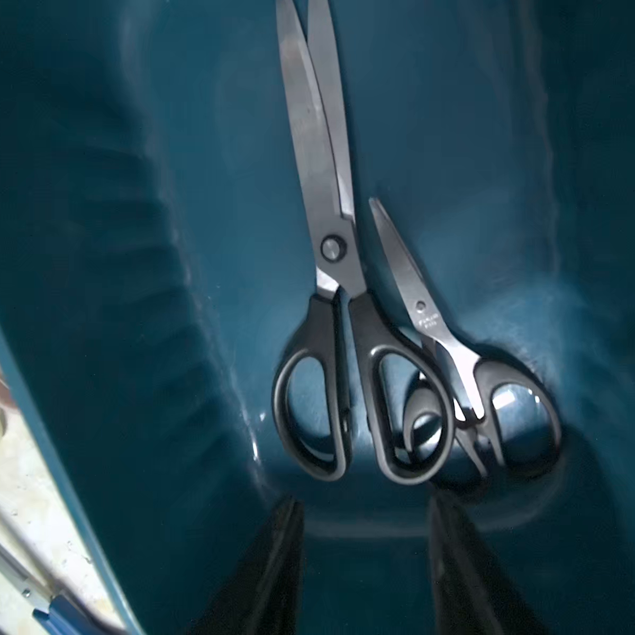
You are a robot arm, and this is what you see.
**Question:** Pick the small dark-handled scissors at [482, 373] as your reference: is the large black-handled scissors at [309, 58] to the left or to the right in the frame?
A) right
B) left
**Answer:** B

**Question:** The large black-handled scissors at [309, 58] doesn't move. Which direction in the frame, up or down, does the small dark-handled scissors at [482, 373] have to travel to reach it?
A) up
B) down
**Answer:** A

